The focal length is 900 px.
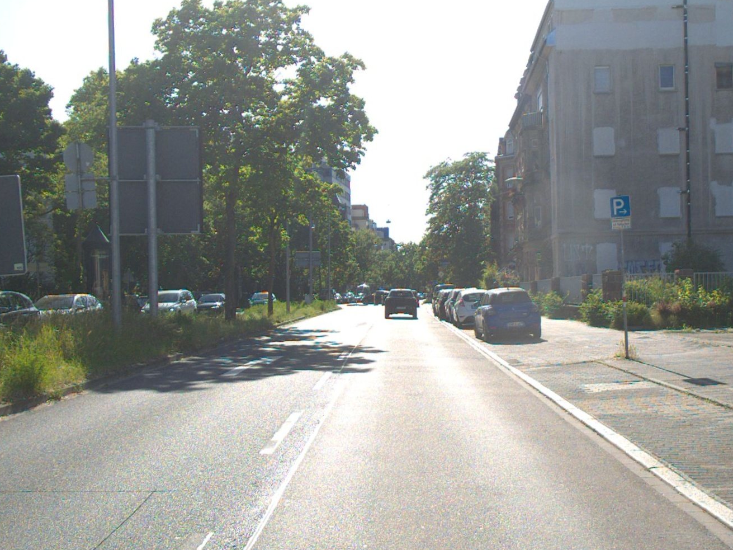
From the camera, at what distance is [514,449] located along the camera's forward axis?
870cm

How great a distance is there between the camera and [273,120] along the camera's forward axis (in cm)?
3107

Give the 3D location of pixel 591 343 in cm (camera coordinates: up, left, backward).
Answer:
(-171, -590, -2331)

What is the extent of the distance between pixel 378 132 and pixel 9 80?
1810cm

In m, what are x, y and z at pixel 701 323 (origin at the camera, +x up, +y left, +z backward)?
(-1.47, -10.54, -27.84)

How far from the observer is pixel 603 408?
11.7m

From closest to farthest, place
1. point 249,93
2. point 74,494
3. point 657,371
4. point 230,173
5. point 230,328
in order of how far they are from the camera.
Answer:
point 74,494 < point 657,371 < point 230,328 < point 249,93 < point 230,173

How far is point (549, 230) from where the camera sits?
59637 mm

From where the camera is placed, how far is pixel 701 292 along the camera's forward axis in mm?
28093

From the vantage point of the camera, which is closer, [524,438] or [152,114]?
[524,438]

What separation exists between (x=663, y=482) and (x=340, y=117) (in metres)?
23.4

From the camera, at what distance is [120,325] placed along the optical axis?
18.3 m

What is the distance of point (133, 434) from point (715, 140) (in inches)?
2009

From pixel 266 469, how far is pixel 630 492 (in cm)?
304

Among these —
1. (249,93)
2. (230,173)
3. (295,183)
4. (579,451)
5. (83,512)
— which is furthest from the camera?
(295,183)

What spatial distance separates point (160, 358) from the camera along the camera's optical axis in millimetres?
18721

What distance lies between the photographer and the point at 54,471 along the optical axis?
25.7 feet

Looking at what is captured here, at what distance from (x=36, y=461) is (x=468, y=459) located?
12.7ft

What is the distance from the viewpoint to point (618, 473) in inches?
300

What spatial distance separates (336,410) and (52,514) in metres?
5.45

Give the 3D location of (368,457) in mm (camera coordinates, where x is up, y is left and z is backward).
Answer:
(-1598, -21, -8275)

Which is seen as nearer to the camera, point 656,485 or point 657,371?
point 656,485

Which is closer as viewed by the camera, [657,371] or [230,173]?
[657,371]
